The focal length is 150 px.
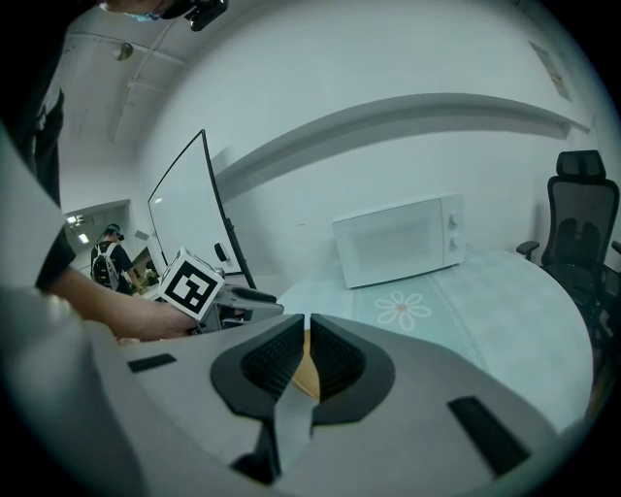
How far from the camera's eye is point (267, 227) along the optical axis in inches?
39.62

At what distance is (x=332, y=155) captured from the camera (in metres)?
0.74

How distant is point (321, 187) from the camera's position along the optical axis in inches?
32.00

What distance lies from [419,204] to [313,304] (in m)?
0.47

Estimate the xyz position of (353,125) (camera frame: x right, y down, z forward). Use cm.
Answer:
(23.7, -65.2, 64.8)

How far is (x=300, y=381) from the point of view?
0.21 m

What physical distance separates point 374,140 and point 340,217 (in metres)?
0.56

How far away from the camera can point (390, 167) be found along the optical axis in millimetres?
665

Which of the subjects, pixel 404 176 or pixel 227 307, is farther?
pixel 404 176

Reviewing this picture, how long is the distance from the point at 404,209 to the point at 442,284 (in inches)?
10.52

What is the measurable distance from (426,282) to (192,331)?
1.963 ft

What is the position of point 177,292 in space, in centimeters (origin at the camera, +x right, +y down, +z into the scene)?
(-16.2, 5.7, 13.7)

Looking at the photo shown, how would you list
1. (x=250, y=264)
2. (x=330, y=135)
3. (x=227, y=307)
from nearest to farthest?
(x=227, y=307), (x=330, y=135), (x=250, y=264)

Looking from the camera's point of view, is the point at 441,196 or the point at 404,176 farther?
the point at 404,176

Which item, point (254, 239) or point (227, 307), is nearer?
point (227, 307)

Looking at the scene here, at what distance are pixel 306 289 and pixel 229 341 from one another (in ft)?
1.85

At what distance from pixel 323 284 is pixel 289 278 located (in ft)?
1.73

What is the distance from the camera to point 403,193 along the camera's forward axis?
685 mm

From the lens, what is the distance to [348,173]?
74.3 centimetres

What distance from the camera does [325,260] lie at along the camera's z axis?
947 mm

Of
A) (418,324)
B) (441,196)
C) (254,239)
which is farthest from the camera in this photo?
(254,239)

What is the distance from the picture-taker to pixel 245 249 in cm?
113.7

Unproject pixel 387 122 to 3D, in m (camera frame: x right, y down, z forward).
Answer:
(0.413, -0.654, 0.589)
